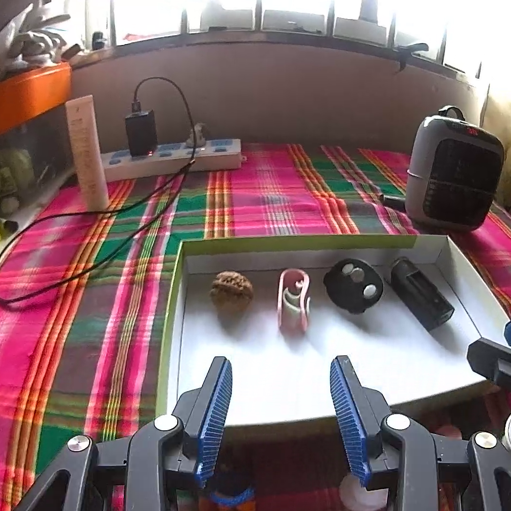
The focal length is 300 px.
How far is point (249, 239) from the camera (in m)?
0.232
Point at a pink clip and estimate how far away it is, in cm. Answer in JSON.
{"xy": [295, 283], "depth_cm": 22.6}
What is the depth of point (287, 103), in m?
0.507
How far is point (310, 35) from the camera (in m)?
0.428
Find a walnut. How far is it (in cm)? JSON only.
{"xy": [232, 289], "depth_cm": 20.7}
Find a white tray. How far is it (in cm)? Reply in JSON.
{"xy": [420, 369], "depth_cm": 19.2}
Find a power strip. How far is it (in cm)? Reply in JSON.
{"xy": [219, 154], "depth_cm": 39.5}
